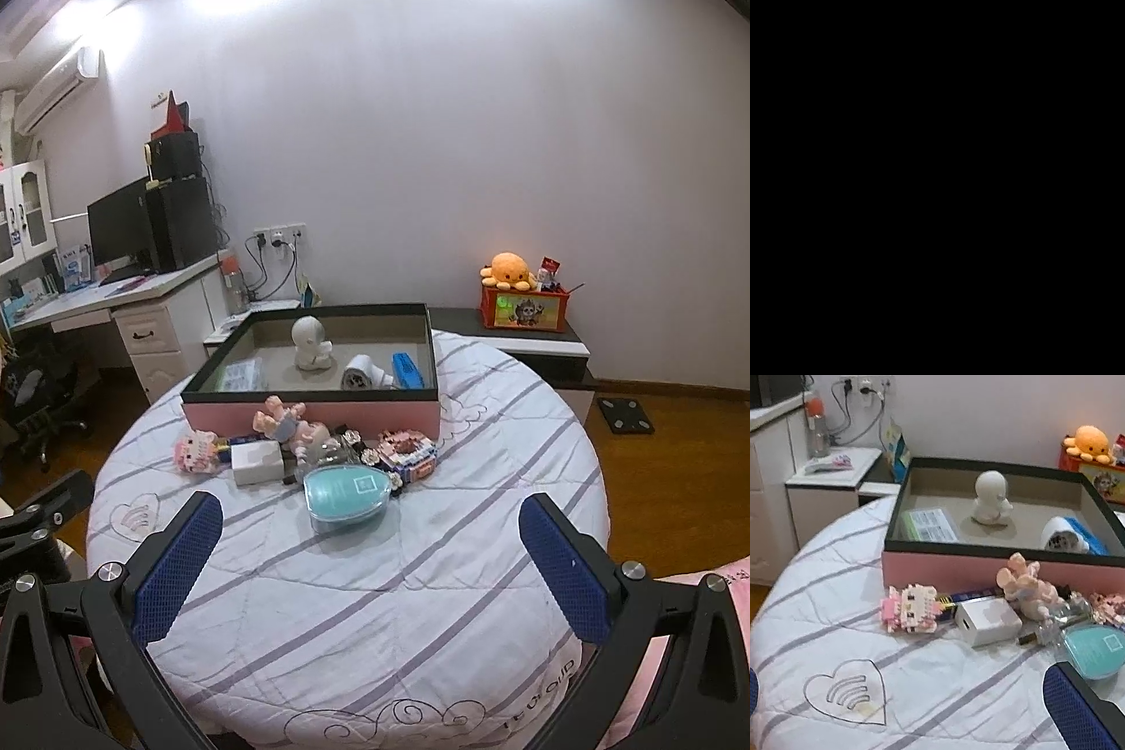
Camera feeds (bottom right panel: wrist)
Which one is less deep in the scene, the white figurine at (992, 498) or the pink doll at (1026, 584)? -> The pink doll
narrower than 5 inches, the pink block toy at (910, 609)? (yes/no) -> Yes
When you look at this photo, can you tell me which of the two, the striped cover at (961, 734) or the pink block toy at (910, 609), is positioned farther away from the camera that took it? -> The pink block toy
